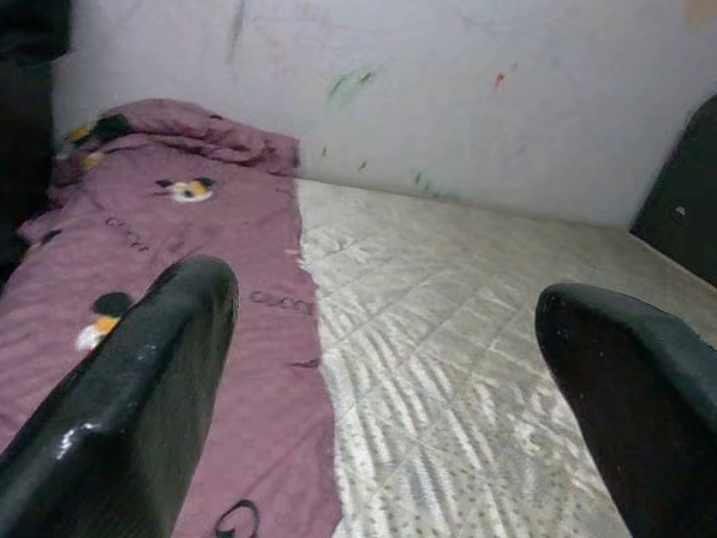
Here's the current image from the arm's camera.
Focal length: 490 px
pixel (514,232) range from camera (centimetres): 143.7
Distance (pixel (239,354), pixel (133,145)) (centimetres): 71.6
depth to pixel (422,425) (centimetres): 65.5
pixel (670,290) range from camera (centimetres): 136.9
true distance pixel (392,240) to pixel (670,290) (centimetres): 84.5
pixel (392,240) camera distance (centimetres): 115.2
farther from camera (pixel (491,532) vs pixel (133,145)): pixel (133,145)
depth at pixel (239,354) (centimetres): 66.2
